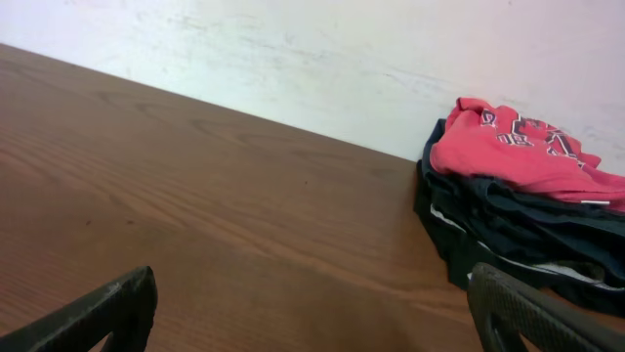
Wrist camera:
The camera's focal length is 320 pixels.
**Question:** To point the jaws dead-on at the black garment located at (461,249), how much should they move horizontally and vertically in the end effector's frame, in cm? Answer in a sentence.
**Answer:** To center the black garment located at (461,249) on the tool axis, the gripper moves 17.6cm to the right and 16.2cm down.

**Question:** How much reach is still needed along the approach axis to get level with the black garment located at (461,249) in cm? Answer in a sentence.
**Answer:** Along the gripper's pointing direction, the black garment located at (461,249) lies ahead of the fingertips by 22.8cm.

